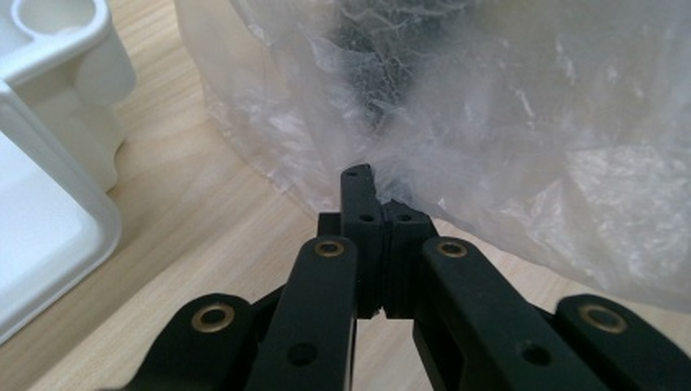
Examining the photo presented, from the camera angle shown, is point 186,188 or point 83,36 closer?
point 83,36

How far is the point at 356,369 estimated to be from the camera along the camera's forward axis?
14.0 cm

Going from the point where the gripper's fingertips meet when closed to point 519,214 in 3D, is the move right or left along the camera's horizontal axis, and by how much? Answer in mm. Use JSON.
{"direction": "right", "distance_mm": 40}

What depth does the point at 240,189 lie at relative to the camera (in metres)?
0.16

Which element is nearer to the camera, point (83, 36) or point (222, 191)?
point (83, 36)

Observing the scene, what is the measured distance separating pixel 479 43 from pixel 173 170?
130mm

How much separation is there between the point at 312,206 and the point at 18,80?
0.10m

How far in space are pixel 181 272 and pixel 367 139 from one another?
0.09m

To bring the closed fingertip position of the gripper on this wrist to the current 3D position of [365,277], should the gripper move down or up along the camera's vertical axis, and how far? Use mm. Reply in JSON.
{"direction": "down", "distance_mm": 18}

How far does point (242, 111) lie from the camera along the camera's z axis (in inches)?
6.13

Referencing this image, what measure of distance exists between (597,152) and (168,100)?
0.17 meters

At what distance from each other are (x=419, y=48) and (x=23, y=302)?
141mm

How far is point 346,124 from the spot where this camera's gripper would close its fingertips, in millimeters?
28

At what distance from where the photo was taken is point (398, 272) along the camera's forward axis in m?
0.09

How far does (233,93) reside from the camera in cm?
15.2

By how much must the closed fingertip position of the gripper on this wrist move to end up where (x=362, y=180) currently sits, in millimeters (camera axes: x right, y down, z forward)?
(-5, -6, -10)

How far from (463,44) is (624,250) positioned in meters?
0.07

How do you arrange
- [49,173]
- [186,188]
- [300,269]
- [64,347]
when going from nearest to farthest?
[300,269], [49,173], [64,347], [186,188]

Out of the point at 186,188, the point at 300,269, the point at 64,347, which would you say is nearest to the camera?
the point at 300,269

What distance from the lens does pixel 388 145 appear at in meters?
0.11

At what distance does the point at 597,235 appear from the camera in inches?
3.91

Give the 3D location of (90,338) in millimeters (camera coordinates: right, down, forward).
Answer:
(-92, 51, 126)

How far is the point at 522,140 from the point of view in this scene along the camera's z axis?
0.339 ft

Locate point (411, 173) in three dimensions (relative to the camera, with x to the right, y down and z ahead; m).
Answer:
(0.019, -0.006, 0.103)

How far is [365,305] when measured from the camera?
3.37 inches

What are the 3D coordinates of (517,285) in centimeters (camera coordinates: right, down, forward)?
(8.2, 4.3, 16.7)

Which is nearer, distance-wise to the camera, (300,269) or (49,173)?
(300,269)
